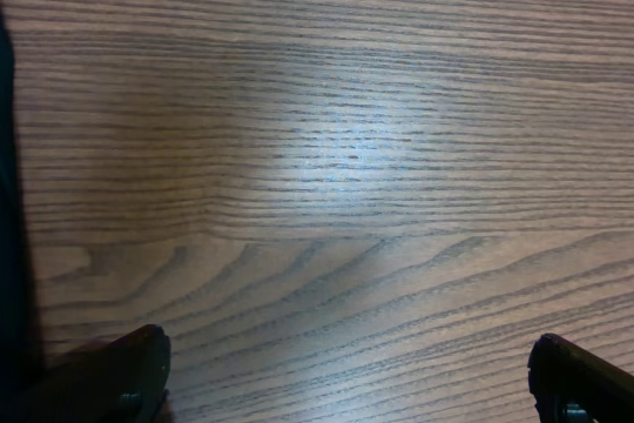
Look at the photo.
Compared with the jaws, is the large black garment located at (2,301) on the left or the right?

Left.

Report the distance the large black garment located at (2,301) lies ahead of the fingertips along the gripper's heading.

4.6 cm.

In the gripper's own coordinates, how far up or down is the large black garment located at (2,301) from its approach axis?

2.4 cm down.

